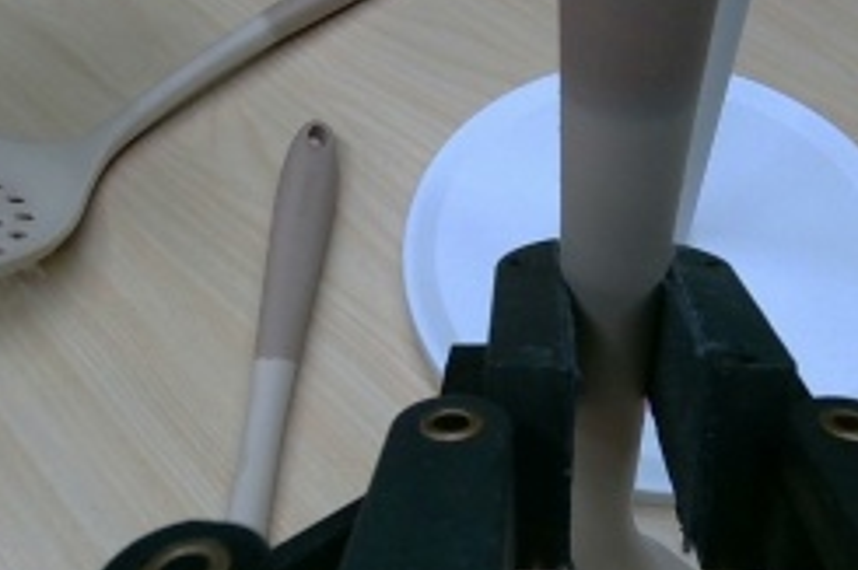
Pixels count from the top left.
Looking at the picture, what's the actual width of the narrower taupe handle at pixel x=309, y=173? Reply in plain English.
The span of the narrower taupe handle at pixel x=309, y=173 from edge to edge is 22 mm.
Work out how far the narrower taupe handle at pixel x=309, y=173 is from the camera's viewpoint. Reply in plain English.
Along the camera's viewing axis, the narrower taupe handle at pixel x=309, y=173 is 320 mm out.
